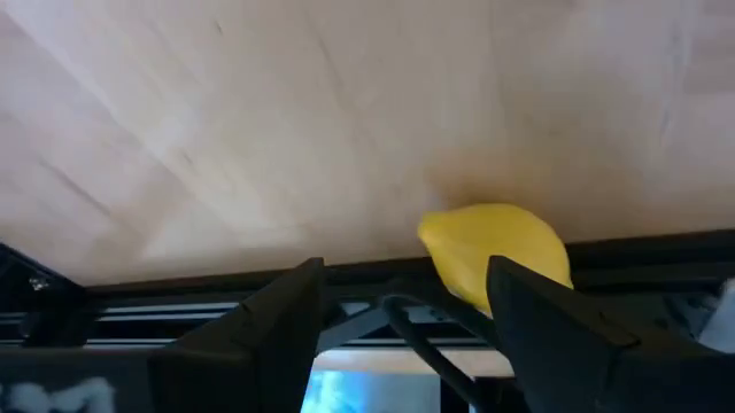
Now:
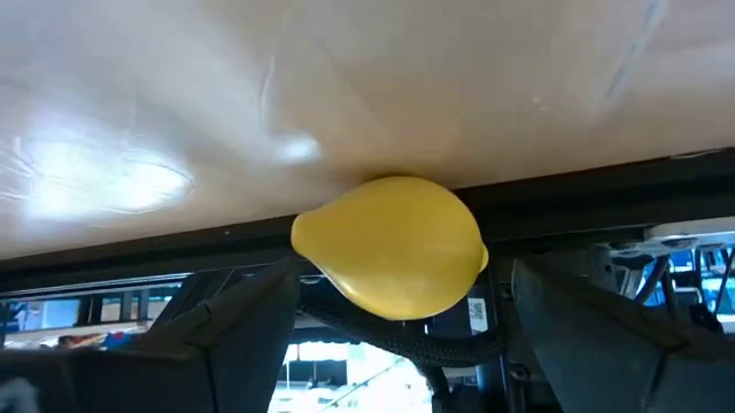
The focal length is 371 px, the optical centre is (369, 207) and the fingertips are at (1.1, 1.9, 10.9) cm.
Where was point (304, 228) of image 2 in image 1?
[430, 224]
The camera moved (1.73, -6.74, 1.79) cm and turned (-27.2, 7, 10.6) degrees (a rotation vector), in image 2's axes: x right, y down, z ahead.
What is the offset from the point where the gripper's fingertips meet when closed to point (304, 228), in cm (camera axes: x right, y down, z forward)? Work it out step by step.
In image 1: (430, 224)
Lens distortion: small
Without the rotation = (430, 224) rotated by (27.2, -7, -10.6) degrees = (372, 30)
Disparity in y = 30 - 228 = -198 px
Pixels from centre = 30 - 207 = -177 px
Depth = (focal length * move down - pixels from centre * move ahead) / disparity = (371 * (-6.74) - (-177) * 1.79) / (-198) = (-2500.54 - (-316.83)) / (-198) = -2183.71 / (-198) = 11.0 cm
Right of the camera = (x - centre x) * depth / focal length = (304 - 369) * 11.0 / 371 = -1.9 cm
Down from the camera = (y - centre y) * depth / focal length = (228 - 207) * 11.0 / 371 = 0.6 cm
From the fingertips = (right, down, depth) - fingertips = (-1.9, 0.6, 11.0) - (1.1, 1.9, 10.9) = (-3.0, -1.3, 0.1) cm
Between the fingers? maybe
